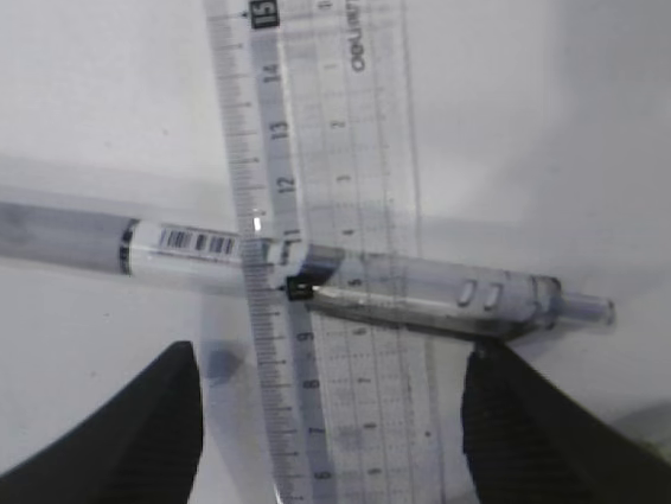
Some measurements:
Q1. Looking at this photo, what's the depth of the pen at pixel [72, 238] (mm)?
A1. 114

Q2. How far is the pen at pixel [72, 238] to the surface at [547, 115] (mm)?
A2. 95

Q3. is the camera less than 300 millimeters away from the surface at [158, 314]
A3. Yep

Q4. what depth is the surface at [350, 104] at
(Unit: mm)
A4. 114

Q5. How far away from the viewer does the surface at [511, 287] sit (mm)?
A5. 113

Q6. What's the distance to the surface at [328, 465] from the camera position (mm)?
A6. 131

Q7. Tell me the distance between the surface at [350, 104] and the surface at [33, 154]. (Unit: mm)
A7. 66

